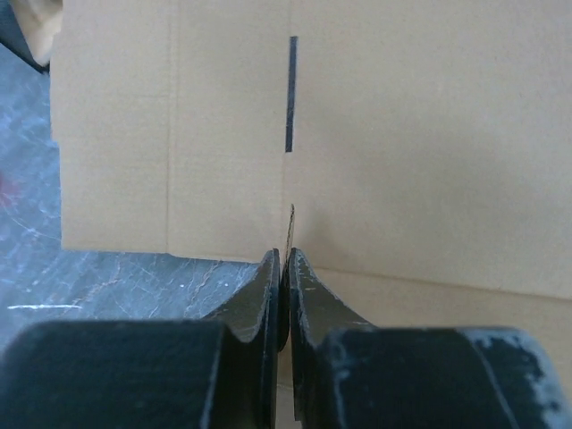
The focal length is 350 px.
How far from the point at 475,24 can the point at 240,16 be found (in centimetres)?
11.5

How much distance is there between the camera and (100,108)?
18.5 cm

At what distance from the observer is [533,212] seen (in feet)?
0.49

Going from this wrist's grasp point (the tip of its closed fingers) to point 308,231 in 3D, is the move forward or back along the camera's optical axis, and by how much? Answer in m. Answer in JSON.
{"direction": "forward", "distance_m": 0.030}

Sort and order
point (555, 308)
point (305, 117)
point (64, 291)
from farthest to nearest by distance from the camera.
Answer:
point (64, 291)
point (305, 117)
point (555, 308)

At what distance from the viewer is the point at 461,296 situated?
0.15 m

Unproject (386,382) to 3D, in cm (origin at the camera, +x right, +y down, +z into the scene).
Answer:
(0.8, 1.5, 3.1)

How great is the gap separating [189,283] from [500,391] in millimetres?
193

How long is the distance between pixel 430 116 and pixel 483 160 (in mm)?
31

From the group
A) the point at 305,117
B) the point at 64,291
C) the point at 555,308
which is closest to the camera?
the point at 555,308

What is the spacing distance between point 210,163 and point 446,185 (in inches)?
4.63

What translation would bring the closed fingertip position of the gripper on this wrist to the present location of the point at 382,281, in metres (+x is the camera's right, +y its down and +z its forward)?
(0.044, 0.013, 0.015)

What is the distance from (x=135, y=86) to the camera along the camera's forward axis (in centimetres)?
18.5

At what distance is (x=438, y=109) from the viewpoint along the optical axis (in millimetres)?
160

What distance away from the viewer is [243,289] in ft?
0.33

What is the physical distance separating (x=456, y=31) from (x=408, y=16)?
0.90 inches

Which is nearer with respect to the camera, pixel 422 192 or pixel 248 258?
pixel 422 192

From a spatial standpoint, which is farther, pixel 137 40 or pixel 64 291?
pixel 64 291

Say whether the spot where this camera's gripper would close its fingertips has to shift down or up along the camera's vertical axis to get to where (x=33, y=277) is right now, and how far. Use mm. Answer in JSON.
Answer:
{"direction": "down", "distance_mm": 26}

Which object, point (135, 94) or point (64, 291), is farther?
point (64, 291)

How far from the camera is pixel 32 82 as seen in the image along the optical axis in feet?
1.10

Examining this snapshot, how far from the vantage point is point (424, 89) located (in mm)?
162

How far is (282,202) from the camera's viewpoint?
0.602 ft

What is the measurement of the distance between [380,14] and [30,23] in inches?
14.31

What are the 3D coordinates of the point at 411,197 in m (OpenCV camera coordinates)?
(0.056, -0.008, 0.163)

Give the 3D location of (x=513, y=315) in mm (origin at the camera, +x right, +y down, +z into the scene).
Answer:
(93, 42, 145)

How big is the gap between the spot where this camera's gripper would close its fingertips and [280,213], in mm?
40
